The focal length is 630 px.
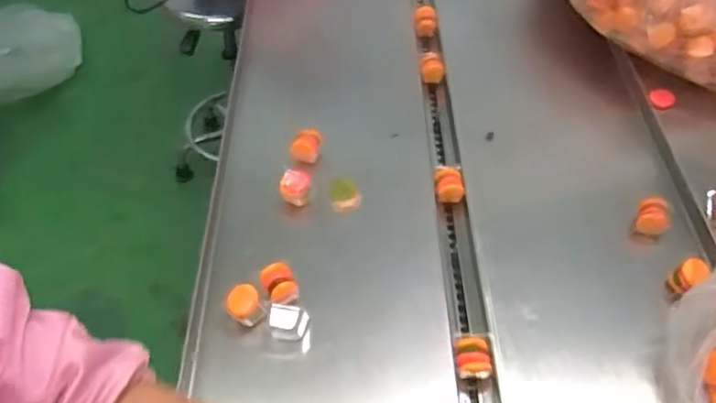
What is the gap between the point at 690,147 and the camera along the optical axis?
0.769 meters

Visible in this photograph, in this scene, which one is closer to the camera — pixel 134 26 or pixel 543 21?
pixel 543 21

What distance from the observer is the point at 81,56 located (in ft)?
6.155

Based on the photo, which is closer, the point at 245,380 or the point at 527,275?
the point at 245,380

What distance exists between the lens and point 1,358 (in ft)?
1.159

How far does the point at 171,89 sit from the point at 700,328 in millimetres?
1721

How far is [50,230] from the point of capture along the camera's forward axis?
1573 mm

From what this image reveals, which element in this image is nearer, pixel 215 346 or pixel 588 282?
pixel 215 346

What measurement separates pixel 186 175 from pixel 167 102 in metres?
0.346

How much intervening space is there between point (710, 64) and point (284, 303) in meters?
0.540

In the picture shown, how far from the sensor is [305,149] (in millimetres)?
690

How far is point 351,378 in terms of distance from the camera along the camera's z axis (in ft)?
1.864

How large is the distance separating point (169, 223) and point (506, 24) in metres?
1.011

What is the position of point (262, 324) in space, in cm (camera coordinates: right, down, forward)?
(-8.7, 11.1, 57.2)

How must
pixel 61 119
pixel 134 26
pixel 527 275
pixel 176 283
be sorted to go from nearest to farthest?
pixel 527 275
pixel 176 283
pixel 61 119
pixel 134 26

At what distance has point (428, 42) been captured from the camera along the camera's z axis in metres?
0.875

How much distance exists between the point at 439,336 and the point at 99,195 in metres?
1.361

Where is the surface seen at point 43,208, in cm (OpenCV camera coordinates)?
(-79.8, 1.7, 160.4)

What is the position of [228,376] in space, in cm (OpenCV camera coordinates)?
(-11.8, 16.0, 57.6)

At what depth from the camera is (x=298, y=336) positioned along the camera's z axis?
1.833 feet

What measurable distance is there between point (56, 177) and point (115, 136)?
0.716 ft

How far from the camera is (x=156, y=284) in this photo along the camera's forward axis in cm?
155.3

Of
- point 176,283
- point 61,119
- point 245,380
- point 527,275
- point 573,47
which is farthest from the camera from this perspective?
point 61,119
